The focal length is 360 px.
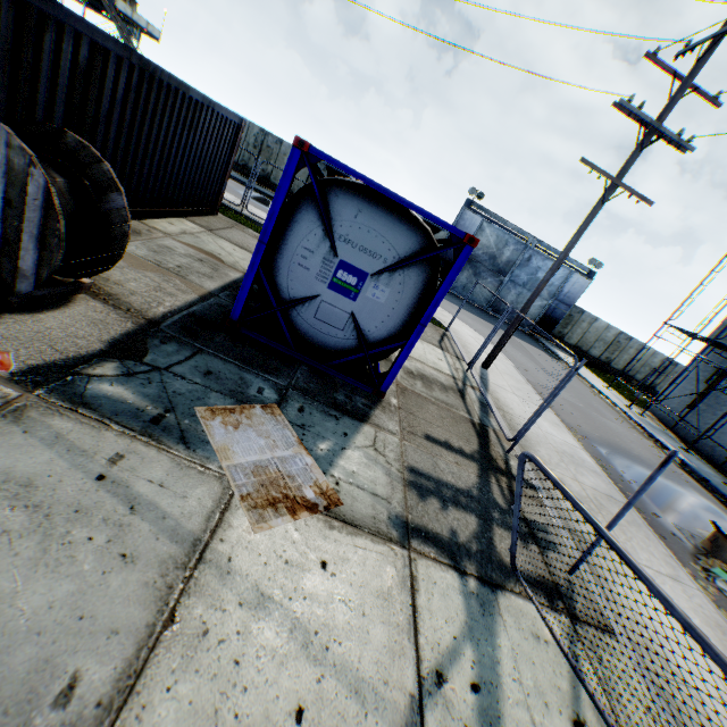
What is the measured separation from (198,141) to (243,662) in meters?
10.8

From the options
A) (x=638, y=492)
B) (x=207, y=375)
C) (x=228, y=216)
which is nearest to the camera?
(x=638, y=492)

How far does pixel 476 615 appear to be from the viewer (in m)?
3.49

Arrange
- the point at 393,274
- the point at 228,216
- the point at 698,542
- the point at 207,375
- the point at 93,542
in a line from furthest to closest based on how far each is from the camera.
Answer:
the point at 228,216 > the point at 698,542 > the point at 393,274 > the point at 207,375 > the point at 93,542

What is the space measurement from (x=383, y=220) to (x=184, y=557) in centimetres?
478

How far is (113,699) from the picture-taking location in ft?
6.33

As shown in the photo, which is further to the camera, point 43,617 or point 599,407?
point 599,407

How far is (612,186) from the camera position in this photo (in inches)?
377

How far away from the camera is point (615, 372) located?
3120 centimetres

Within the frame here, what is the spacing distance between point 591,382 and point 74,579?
79.5ft

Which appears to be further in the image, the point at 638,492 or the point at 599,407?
the point at 599,407

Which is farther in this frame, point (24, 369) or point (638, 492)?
point (638, 492)

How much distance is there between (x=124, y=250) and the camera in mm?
4727

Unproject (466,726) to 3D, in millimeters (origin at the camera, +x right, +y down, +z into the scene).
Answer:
(742, 2619, 2623)

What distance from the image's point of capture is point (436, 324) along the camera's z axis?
14453 mm

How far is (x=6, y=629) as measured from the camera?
196 centimetres

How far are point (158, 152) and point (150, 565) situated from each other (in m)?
8.63

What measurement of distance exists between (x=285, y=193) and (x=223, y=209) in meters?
10.0

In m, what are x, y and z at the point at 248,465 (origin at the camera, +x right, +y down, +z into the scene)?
(-1.18, 1.04, 3.72)

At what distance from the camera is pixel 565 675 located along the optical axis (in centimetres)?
338

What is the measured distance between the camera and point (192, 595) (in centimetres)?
250

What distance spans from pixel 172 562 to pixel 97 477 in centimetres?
94

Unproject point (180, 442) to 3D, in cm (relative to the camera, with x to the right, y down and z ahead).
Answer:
(-179, 77, 356)
